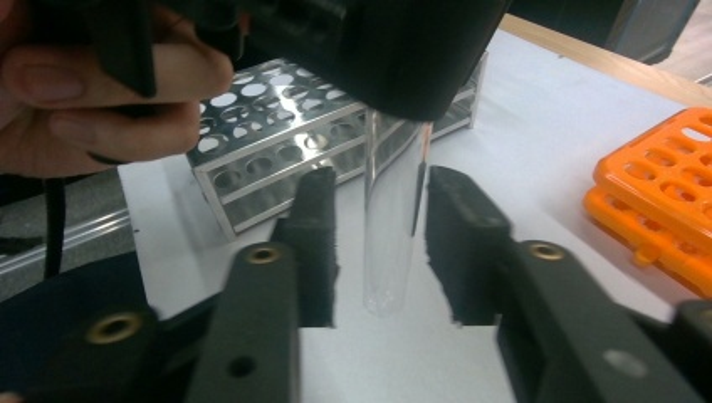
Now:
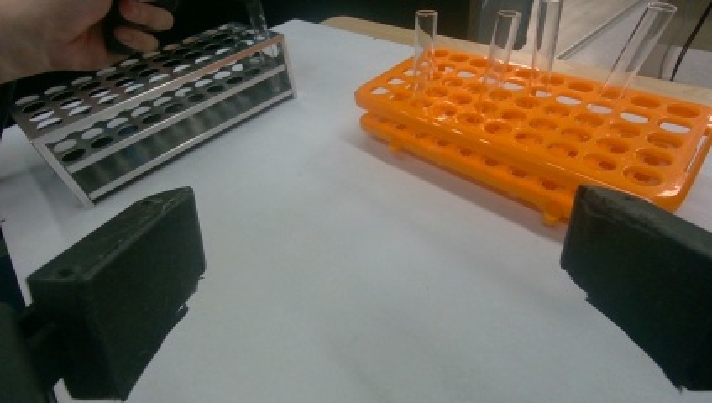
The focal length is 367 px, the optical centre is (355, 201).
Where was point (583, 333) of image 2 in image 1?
out of view
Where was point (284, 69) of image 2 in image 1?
[471, 95]
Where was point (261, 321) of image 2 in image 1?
out of view
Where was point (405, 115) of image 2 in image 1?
[693, 227]
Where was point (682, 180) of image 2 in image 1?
out of view
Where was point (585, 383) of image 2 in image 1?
out of view
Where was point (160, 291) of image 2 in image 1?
on the gripper
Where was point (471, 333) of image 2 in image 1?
out of view
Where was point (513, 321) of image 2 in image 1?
out of view
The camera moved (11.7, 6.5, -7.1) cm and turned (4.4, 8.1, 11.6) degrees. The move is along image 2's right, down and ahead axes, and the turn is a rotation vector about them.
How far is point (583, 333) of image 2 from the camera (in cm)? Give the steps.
Same point in image 1: out of view, so can't triangulate
Depth by eye ≈ 19.5 cm
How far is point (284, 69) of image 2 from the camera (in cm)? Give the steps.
Same point in image 1: (471, 95)
Lens distortion: small
Without the rotation = (471, 95) rotated by (-4.4, -8.1, -11.6) degrees = (395, 113)
Disparity in x = 395 − 284 = 111 px
Pixels from centre = 395 − 355 = 40 px
Depth = (focal length × move right − pixels from centre × move ahead) / disparity = (367 × 11.7 − 40 × (-7.1)) / 111 = (4293.9 − (-284)) / 111 = 4577.9 / 111 = 41.2 cm
